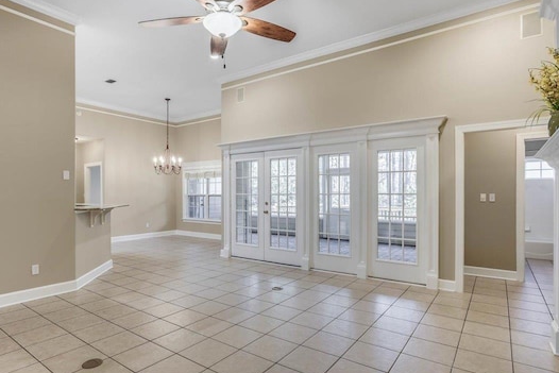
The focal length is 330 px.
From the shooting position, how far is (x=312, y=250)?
5509mm

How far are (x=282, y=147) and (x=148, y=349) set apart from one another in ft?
12.8

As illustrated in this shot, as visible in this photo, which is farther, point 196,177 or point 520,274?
point 196,177

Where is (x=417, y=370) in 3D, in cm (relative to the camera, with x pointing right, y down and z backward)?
(102, 137, -249)

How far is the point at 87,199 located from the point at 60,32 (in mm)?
5791

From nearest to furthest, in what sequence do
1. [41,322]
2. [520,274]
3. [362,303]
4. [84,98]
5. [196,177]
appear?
1. [41,322]
2. [362,303]
3. [520,274]
4. [84,98]
5. [196,177]

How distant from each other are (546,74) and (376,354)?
2.42 meters

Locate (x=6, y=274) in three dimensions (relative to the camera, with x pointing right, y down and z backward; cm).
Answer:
(-316, 102, -364)

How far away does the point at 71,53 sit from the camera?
4.30 meters

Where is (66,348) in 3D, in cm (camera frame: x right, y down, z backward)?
(-182, 138, -270)

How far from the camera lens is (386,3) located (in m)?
4.13

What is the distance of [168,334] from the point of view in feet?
9.87

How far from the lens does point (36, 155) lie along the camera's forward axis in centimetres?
390

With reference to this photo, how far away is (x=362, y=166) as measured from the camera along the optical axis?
5.00m

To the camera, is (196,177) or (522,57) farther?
(196,177)

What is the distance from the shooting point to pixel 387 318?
3.49 m

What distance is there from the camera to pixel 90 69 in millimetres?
5989

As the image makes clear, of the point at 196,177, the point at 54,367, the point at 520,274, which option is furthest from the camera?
the point at 196,177

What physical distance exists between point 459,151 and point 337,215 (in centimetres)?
190

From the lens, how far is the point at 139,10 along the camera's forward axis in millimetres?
4079

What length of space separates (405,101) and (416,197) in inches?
53.1

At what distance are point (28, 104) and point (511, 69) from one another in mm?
5776

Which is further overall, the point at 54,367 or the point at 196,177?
the point at 196,177
